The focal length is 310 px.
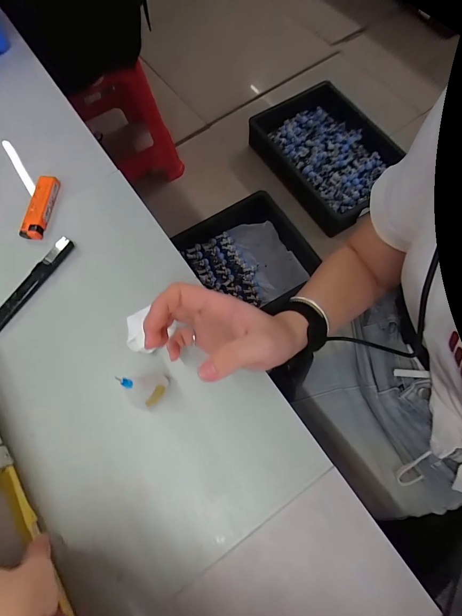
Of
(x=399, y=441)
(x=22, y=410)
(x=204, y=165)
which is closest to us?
(x=22, y=410)

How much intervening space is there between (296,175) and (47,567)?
129.1cm

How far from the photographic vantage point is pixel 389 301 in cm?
45.6

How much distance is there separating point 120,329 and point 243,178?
1.26 metres

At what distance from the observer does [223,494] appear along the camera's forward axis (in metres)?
0.27

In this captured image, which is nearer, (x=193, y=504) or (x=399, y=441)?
(x=193, y=504)

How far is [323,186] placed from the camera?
120.6 centimetres

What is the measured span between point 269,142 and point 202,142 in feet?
1.01

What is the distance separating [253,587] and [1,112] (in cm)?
69.7

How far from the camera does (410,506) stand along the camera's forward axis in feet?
1.39

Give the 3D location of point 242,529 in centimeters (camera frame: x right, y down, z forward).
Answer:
(0.9, 18.1, 25.7)

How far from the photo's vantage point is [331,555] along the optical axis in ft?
0.83

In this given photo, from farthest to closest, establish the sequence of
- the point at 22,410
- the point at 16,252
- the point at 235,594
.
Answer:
the point at 16,252, the point at 22,410, the point at 235,594

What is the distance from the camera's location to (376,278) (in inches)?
15.95

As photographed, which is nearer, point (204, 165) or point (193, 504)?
point (193, 504)

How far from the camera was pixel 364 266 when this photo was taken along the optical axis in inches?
15.97

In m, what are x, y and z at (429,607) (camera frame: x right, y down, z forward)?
(0.149, 0.224, 0.235)

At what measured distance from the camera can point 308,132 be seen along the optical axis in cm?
131.7

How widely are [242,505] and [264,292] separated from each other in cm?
88.8

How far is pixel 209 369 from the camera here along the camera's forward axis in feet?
0.75

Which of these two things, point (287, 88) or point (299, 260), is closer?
point (299, 260)

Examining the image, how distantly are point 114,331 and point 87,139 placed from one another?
39.0cm

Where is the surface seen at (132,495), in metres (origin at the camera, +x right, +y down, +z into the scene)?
(-0.085, 0.160, 0.269)
